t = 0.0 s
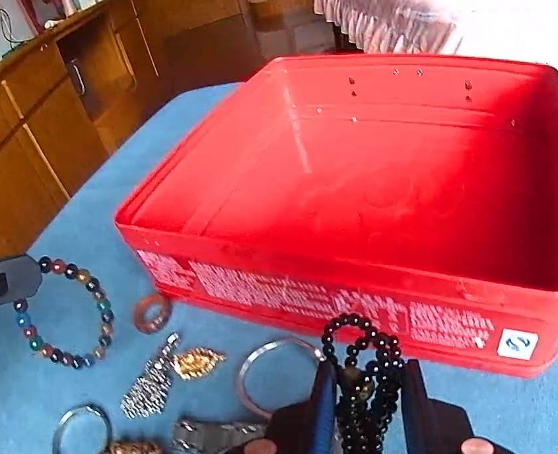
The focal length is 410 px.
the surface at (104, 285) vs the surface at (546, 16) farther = The surface at (546, 16).
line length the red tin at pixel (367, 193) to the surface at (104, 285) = 8.5 in.
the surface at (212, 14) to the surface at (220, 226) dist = 150.6 in.
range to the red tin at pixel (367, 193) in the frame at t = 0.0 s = 11.3 in.
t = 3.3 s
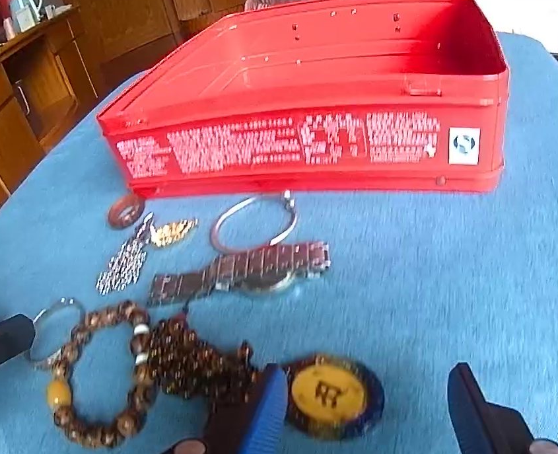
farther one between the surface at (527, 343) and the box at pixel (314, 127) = The box at pixel (314, 127).
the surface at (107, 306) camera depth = 8.3 in.
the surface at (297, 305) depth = 6.9 in.
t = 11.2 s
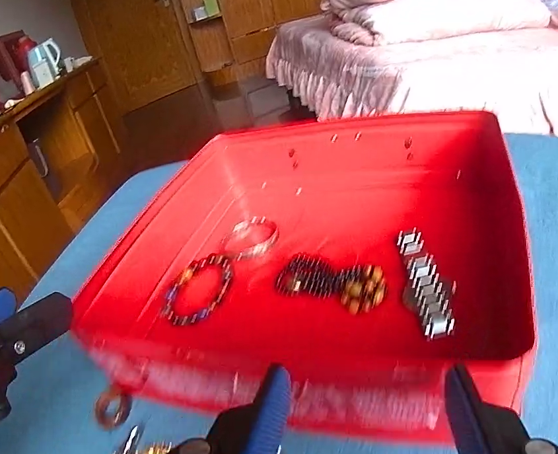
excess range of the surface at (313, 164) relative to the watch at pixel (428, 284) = 5.1 in.
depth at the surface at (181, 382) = 7.7 in.
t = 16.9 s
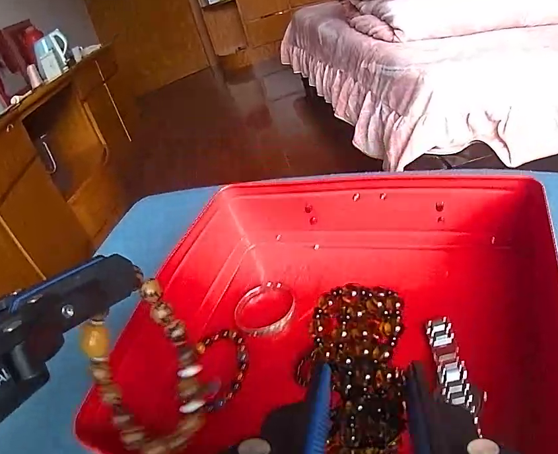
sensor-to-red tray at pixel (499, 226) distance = 10.3 in.
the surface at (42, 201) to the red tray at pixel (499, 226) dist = 53.2 in.
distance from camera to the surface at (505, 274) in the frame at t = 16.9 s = 10.0 in.
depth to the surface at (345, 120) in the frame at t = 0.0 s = 14.7 in.
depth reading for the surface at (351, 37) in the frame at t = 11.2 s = 44.6 in.
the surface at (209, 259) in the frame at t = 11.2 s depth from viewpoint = 12.8 in.
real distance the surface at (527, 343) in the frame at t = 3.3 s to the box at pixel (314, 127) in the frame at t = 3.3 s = 5.6 in.
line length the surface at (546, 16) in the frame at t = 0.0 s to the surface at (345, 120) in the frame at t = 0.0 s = 31.4 in.
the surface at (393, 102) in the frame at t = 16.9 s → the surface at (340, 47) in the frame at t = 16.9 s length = 18.4 in.
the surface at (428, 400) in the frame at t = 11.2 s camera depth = 5.3 in.
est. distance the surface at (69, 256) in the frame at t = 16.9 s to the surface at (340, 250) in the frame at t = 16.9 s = 48.8 in.
